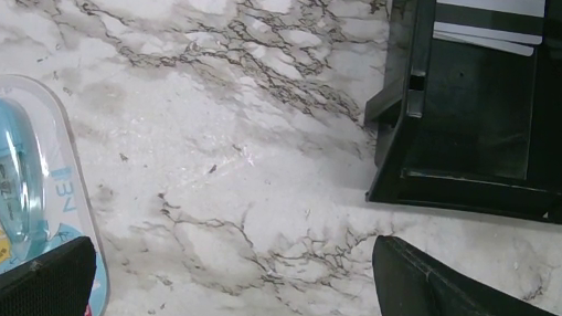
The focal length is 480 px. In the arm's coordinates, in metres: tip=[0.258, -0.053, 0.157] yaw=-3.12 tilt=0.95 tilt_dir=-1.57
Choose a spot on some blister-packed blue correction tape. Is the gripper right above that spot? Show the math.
Blister-packed blue correction tape: pixel (23, 208)
Going straight down, the gripper lands at: (233, 235)
Offset right in the picture ~ -0.123 m
Offset up in the picture ~ 0.016 m
Picture right, in the arm's axes = (cos(yaw), sin(yaw)) = (cos(-3.12), sin(-3.12)) = (-1.000, -0.022)
Picture up, in the arm's axes = (-sin(yaw), cos(yaw)) = (0.022, -1.000)
Move = offset right * picture right + offset up * picture up = -0.123 * (-1.000, -0.022) + 0.016 * (0.022, -1.000) = (0.123, -0.013) m
New position = tip + move = (0.258, -0.053) + (0.123, -0.013) = (0.381, -0.066) m
Distance to move = sqrt(0.123**2 + (-0.013)**2) = 0.124 m
Lined up (within 0.02 m)? 0.124 >= 0.02, so no
